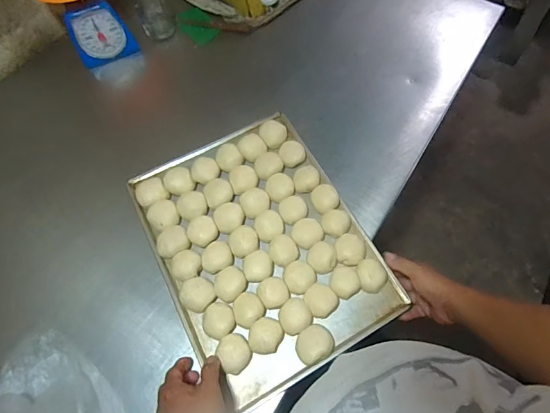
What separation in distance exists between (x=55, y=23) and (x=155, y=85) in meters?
0.247

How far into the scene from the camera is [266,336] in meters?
0.605

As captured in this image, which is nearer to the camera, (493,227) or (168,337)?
(168,337)

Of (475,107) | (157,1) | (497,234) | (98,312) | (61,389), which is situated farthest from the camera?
(475,107)

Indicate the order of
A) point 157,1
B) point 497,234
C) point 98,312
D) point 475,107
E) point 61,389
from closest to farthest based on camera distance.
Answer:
point 61,389 < point 98,312 < point 157,1 < point 497,234 < point 475,107

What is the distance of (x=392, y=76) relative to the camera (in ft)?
2.790

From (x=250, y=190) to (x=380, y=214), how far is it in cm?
24.1

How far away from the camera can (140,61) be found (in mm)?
944

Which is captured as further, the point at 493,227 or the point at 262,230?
the point at 493,227

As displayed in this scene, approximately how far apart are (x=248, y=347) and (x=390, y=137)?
0.482 meters

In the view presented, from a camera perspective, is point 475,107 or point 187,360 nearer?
point 187,360

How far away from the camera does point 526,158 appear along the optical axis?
1563mm

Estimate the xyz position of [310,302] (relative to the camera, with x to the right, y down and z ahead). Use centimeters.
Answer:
(5.8, 15.1, 62.1)

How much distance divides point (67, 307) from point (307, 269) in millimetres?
401

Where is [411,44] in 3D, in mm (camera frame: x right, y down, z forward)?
(331, -394, 888)

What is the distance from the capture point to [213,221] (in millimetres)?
691

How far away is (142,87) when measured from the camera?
986mm

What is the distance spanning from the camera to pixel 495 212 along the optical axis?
1480mm

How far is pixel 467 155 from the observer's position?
1.524 m

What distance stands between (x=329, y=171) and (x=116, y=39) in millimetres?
564

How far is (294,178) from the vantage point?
0.715 meters

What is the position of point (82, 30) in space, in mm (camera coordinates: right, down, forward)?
(-401, -372, 840)

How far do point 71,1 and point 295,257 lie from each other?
0.694 metres
